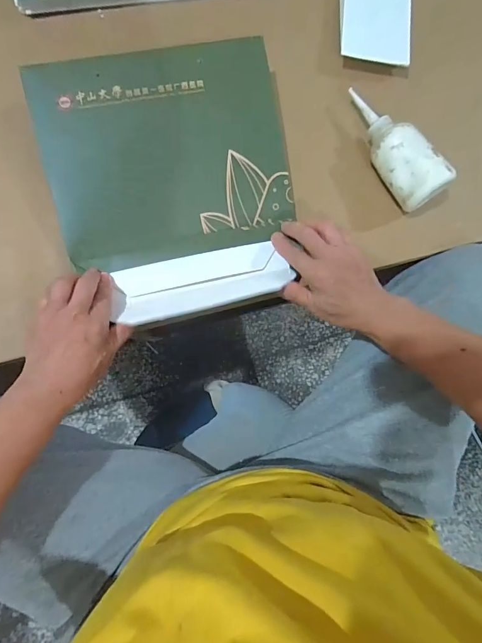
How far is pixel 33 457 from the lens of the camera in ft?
1.020

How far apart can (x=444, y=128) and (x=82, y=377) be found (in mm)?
629

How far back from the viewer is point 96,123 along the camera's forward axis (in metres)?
0.391

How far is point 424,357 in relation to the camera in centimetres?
36.1

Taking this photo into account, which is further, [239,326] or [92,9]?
[239,326]

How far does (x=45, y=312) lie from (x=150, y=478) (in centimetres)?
23.4

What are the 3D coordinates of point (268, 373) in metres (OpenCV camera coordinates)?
(0.083, 0.162, 1.110)

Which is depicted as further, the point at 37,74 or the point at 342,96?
the point at 342,96

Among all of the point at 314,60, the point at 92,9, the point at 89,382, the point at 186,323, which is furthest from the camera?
the point at 186,323

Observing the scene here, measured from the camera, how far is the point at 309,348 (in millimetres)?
1131

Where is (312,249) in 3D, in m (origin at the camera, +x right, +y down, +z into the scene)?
(0.078, -0.077, 0.397)

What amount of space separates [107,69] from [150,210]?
15.1cm

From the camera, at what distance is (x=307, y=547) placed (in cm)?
23.0

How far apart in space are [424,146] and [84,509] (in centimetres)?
54.3

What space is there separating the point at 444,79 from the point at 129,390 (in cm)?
98.2

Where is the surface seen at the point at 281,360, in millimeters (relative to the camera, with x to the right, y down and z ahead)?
(125, 123, 1124)

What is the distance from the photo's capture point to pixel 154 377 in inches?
41.77

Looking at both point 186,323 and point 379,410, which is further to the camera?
point 186,323

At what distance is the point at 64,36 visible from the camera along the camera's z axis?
0.440 metres

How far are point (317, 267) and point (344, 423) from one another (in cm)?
18.9

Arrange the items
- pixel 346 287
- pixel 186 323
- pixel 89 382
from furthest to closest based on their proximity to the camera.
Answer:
pixel 186 323
pixel 346 287
pixel 89 382

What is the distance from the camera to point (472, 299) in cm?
42.4

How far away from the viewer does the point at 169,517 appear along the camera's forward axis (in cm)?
36.2
